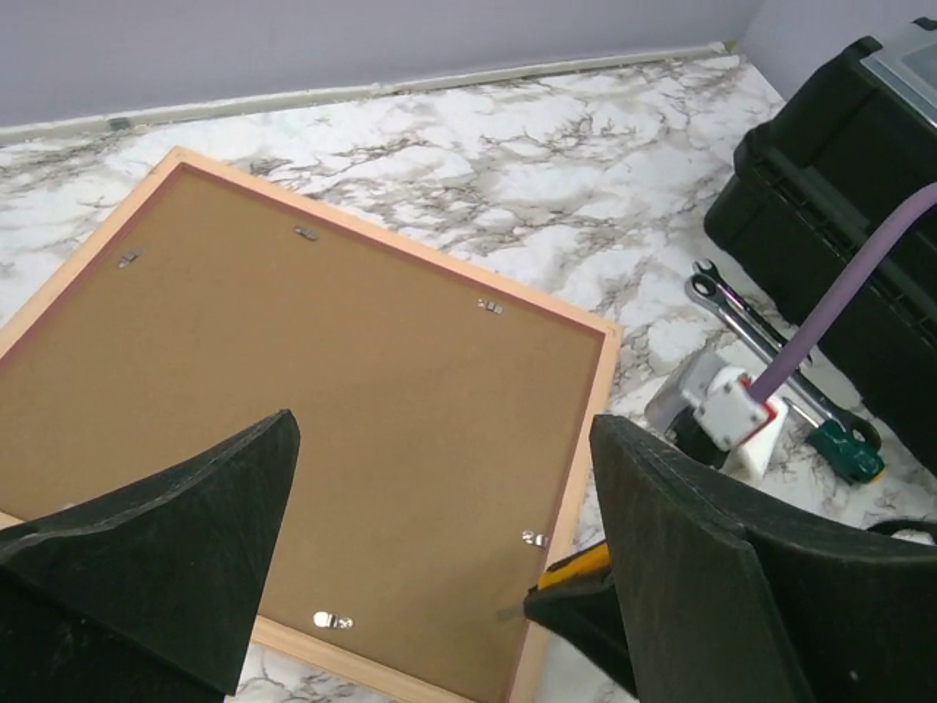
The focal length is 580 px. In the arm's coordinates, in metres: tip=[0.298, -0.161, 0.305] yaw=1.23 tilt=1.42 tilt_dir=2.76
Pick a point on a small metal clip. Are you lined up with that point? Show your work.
Small metal clip: at (327, 621)
Spot straight below the gripper: (381, 594)
Offset right in the image ~ -0.034 m
Offset up in the image ~ -0.017 m
Image right, in the arm's axes = (cos(yaw), sin(yaw)) = (cos(1.23), sin(1.23)) = (0.334, 0.942)
Image up, in the arm's axes = (-sin(yaw), cos(yaw)) = (-0.942, 0.334)
Move = offset right * image right + offset up * image up = -0.034 * (0.334, 0.942) + (-0.017) * (-0.942, 0.334) = (0.005, -0.038) m
Target = tip + move = (0.298, -0.161) + (0.005, -0.038) = (0.303, -0.199) m
Length of the move = sqrt(0.005**2 + (-0.038)**2) = 0.038 m
Lined up (within 0.02 m)? 0.038 >= 0.02, so no
